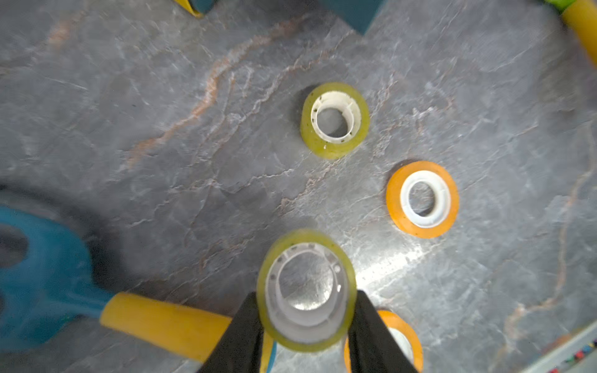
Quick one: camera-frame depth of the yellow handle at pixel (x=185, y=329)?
12.4 cm.
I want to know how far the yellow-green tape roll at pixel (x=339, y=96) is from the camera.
14.9 cm.
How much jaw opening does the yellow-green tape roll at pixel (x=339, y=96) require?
4.7 cm.
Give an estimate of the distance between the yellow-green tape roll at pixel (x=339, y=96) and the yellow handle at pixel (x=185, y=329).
17.1 cm.
